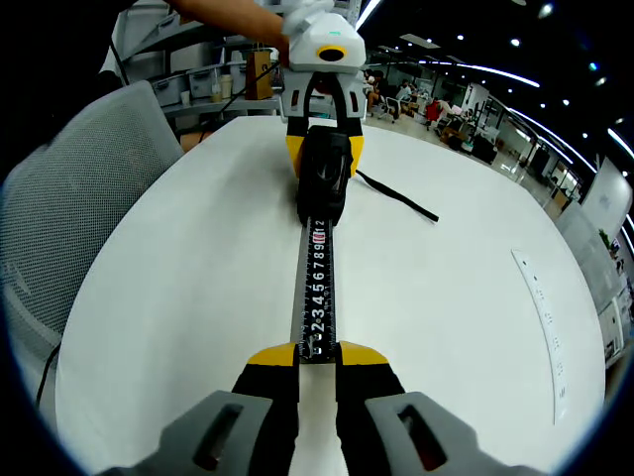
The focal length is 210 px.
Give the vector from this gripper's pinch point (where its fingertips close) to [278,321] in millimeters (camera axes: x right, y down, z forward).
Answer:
(-36, -7, 17)

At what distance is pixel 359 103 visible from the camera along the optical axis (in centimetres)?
20.1

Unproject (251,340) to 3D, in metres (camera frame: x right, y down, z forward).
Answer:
(-0.050, 0.066, 0.129)

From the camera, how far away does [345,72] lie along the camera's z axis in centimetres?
18.0

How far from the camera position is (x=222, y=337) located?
0.126 metres

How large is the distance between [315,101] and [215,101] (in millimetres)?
554

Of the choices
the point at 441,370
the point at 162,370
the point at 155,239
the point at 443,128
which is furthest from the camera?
the point at 443,128

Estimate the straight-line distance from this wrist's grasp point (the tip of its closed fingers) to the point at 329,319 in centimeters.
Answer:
1.5

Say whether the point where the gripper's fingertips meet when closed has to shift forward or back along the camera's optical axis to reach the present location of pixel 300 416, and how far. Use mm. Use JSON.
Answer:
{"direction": "back", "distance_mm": 27}

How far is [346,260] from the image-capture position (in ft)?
0.621

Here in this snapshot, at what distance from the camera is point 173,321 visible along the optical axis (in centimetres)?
12.4

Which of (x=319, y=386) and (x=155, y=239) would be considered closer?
(x=319, y=386)

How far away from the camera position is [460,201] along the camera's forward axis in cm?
30.9

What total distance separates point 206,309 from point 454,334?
8.16 inches

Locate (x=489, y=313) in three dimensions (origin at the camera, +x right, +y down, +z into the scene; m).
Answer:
(0.178, 0.073, 0.163)

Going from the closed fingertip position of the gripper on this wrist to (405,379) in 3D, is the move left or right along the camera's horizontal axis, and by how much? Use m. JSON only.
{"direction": "right", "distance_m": 0.056}

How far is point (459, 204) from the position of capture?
0.987 ft

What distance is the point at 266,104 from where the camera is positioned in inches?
32.44

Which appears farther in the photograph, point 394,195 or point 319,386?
point 394,195

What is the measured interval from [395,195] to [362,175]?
0.056 meters

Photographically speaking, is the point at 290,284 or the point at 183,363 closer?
the point at 183,363

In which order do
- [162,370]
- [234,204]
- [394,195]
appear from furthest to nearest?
[394,195] → [234,204] → [162,370]

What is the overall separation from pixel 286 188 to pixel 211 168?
0.138m

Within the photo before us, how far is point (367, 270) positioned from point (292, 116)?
0.179 metres

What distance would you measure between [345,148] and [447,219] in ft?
0.594

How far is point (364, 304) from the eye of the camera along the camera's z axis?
16.0 cm

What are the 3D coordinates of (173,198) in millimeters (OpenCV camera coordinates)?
(-195, -61, 219)
